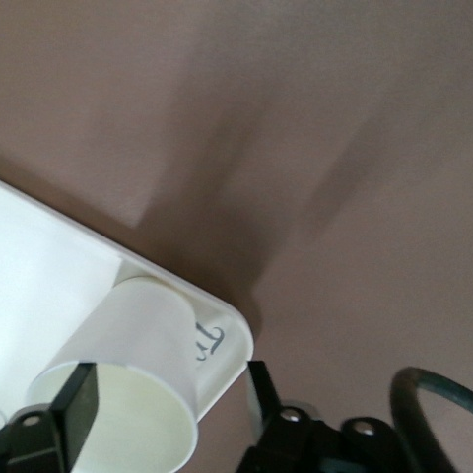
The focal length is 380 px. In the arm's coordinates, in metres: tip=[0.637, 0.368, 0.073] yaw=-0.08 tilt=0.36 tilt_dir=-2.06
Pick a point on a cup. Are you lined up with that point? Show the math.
Cup: at (138, 335)
Where the gripper would land: (171, 375)
Error right in the picture ≈ -0.018 m
Error up in the picture ≈ 0.010 m
Picture right, in the arm's axes = (cos(yaw), sin(yaw)) = (cos(-0.08), sin(-0.08)) = (0.997, -0.080)
Picture up, in the arm's axes = (-sin(yaw), cos(yaw)) = (0.080, 0.997)
Move = error right * picture right + error up * picture up = -0.018 * (0.997, -0.080) + 0.010 * (0.080, 0.997) = (-0.017, 0.011) m
Goal = tip + move = (0.637, 0.368) + (-0.017, 0.011) = (0.620, 0.379) m
Length of the move = sqrt((-0.017)^2 + 0.011^2) = 0.02025 m
Lined up (within 0.02 m)? 0.02025 >= 0.02, so no
